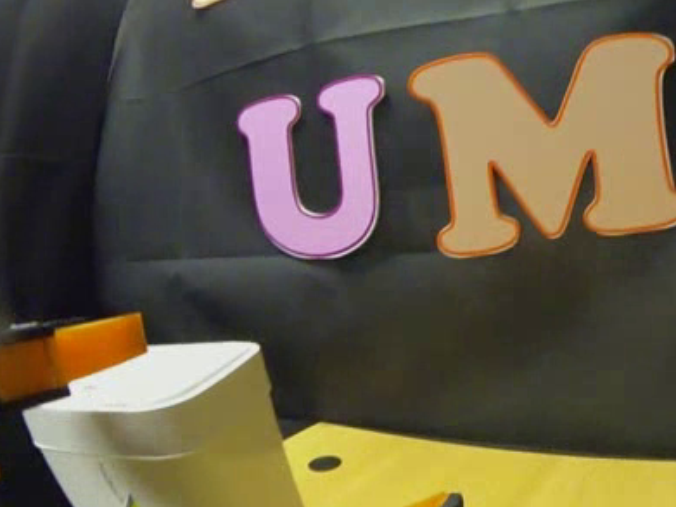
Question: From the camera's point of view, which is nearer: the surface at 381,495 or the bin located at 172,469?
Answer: the bin located at 172,469

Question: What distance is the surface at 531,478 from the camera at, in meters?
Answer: around 0.639 meters

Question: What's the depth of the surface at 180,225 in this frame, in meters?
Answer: around 1.197 meters

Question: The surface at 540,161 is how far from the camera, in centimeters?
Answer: around 73.6 centimeters

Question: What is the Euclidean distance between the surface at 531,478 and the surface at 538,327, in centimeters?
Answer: around 24.4 centimeters

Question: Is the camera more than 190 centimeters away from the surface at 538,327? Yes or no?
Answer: no

